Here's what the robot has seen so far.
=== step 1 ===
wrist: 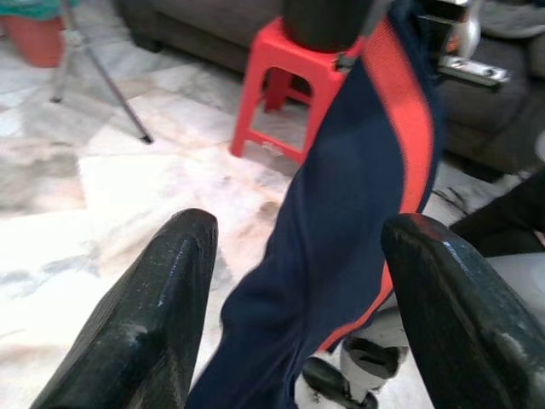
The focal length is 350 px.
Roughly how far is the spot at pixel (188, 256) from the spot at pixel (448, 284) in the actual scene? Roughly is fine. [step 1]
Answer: Roughly 5 centimetres.
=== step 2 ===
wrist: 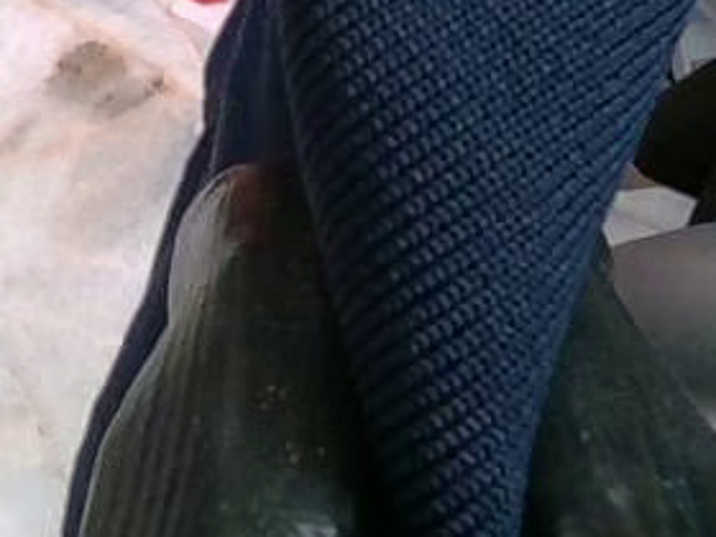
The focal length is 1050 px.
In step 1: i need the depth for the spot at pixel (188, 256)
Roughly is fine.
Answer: Roughly 7 centimetres.
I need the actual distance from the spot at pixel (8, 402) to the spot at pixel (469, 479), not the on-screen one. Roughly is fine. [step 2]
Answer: Roughly 85 centimetres.
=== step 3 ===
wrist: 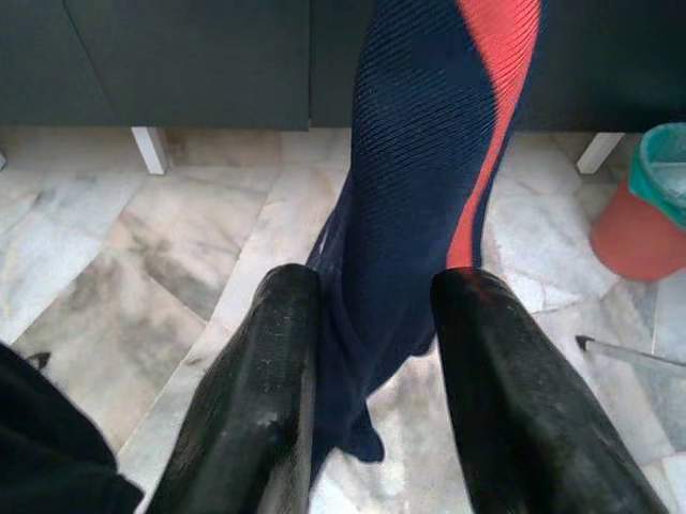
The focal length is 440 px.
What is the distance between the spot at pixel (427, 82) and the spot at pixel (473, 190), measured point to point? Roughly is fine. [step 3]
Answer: Roughly 2 centimetres.
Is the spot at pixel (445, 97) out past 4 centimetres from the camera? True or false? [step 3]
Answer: True.
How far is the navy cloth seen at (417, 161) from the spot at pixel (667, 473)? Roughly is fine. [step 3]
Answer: Roughly 95 centimetres.
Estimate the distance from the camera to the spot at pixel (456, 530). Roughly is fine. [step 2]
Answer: Roughly 6 centimetres.
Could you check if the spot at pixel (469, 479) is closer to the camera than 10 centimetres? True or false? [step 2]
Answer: True.
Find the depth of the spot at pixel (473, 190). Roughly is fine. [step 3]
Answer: Roughly 8 centimetres.
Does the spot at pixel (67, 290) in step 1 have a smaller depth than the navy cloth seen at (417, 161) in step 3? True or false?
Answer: False.
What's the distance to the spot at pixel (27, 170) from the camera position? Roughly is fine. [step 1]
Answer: Roughly 104 centimetres.
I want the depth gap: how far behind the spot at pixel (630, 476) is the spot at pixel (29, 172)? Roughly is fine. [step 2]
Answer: Roughly 89 centimetres.
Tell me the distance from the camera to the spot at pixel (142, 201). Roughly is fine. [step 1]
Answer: Roughly 104 centimetres.
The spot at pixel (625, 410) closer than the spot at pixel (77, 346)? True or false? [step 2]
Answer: True.
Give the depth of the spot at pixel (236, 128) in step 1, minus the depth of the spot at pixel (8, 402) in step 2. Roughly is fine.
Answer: 32 centimetres.
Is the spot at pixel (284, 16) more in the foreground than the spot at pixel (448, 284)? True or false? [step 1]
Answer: False.
